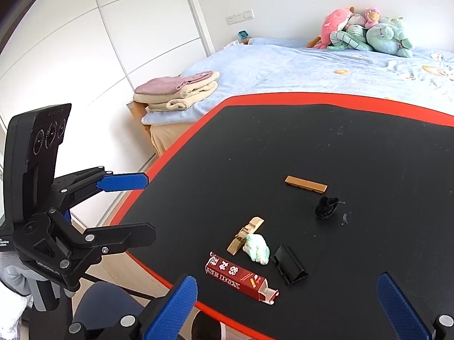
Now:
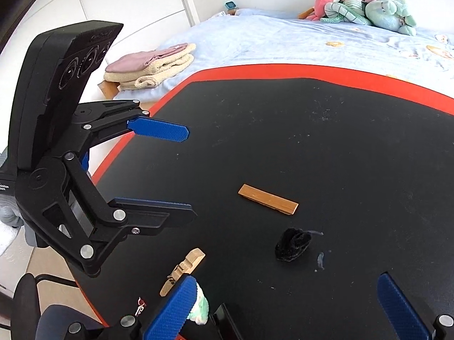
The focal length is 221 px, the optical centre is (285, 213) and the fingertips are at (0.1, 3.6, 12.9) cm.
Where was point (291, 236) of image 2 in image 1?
[325, 200]
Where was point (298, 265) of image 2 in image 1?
[331, 221]
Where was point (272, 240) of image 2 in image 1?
[312, 207]
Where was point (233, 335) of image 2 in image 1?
[291, 263]
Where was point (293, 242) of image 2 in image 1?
[327, 202]
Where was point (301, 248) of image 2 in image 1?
[333, 206]
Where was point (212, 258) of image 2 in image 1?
[270, 221]
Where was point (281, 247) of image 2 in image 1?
[319, 207]
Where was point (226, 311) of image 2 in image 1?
[285, 249]
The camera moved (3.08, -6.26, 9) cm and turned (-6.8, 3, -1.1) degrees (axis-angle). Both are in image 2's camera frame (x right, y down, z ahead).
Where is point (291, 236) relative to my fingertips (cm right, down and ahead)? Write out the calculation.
Same point in image 1: (325, 200)
Lens distortion: small
With the camera's turn undone = (325, 200) rotated by (6.8, -3, 1.1) degrees = (314, 174)
Shift in y = 174 - 236 = -62 px
Pixels from centre = 174 - 213 = -39 px
Depth = (focal length * move down - pixels from centre * move ahead) / shift = (221 * (-6.26) - (-39) * 9) / (-62) = (-1383.46 - (-351)) / (-62) = -1032.46 / (-62) = 16.7 cm
Right of the camera = (x - centre x) * depth / focal length = (291 - 285) * 16.7 / 221 = 0.5 cm
Down from the camera = (y - centre y) * depth / focal length = (236 - 213) * 16.7 / 221 = 1.7 cm
From the fingertips = (right, down, depth) - fingertips = (0.5, 1.7, 16.7) - (0.1, 3.6, 12.9) = (0.4, -1.9, 3.8) cm
If I closed now, would that point be between the fingertips? no
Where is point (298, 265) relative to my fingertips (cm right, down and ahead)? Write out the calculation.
Same point in image 1: (331, 221)
Lens distortion: small
With the camera's turn undone = (331, 221) rotated by (6.8, -3, 1.1) degrees = (319, 196)
Shift in y = 196 - 265 = -69 px
Pixels from centre = 196 - 213 = -17 px
Depth = (focal length * move down - pixels from centre * move ahead) / shift = (221 * (-6.26) - (-17) * 9) / (-69) = (-1383.46 - (-153)) / (-69) = -1230.46 / (-69) = 17.8 cm
Right of the camera = (x - centre x) * depth / focal length = (298 - 285) * 17.8 / 221 = 1.0 cm
Down from the camera = (y - centre y) * depth / focal length = (265 - 213) * 17.8 / 221 = 4.2 cm
From the fingertips = (right, down, depth) - fingertips = (1.0, 4.2, 17.8) - (0.1, 3.6, 12.9) = (0.9, 0.6, 4.9) cm
If I closed now, would that point be between the fingertips? no
